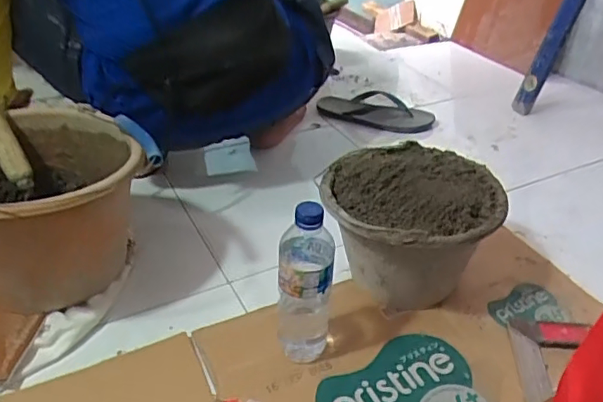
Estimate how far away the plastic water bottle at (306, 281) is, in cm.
66.6
